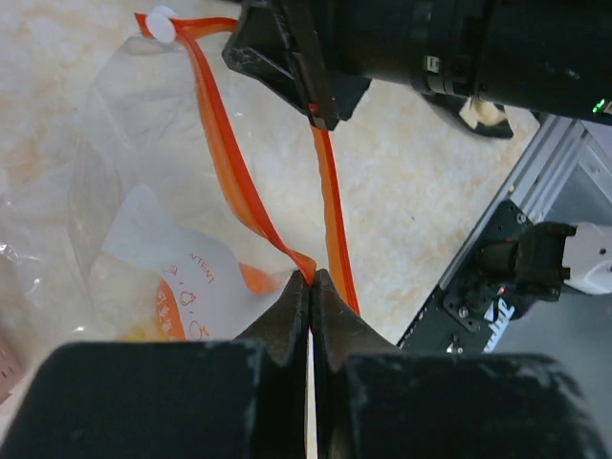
[request] Given the surface at (521, 340) and the surface at (167, 249), return the one farther from the camera. Reply in plain English.
[reply] The surface at (521, 340), I'd say.
[request] Please tell me the depth of the surface at (162, 101) as seen from the camera. Round it. Reply in plain English.
[reply] Estimated at 0.41m.
[request] Estimate, in the real 3D scene, the distance from the surface at (521, 340) to the surface at (162, 101). Round it. Reply in plain English.
[reply] Looks like 0.59m.
[request] Looking at this photo, what's the depth of the surface at (469, 88)? Round it. Reply in plain English.
[reply] Around 0.14m.
[request] Who's farther from the camera here, the surface at (571, 163) or the surface at (53, 48)? Reply in plain English.
[reply] The surface at (571, 163) is further away.
[request] Judging from the image, how far is the surface at (469, 88) from the surface at (53, 48)? Round it. Reply in plain English.
[reply] Estimated: 0.42m.
[request] How far off is the surface at (490, 241) from whoever took this picture? Round it. Reply in plain English.
[reply] Estimated at 0.53m.
[request] If I drew a straight line from the surface at (167, 249) to the surface at (571, 163), how long would it be? Round it. Reply in plain English.
[reply] Close to 0.63m.
